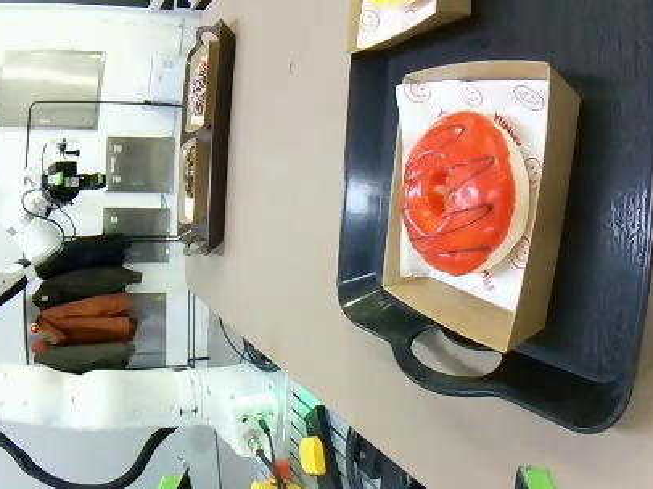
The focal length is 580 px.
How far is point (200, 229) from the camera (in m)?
1.002
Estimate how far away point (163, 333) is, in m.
4.499
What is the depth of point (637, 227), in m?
0.247
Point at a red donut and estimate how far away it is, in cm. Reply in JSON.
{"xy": [465, 179], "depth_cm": 30.0}
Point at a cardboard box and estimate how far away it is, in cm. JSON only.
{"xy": [491, 325], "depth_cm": 31.4}
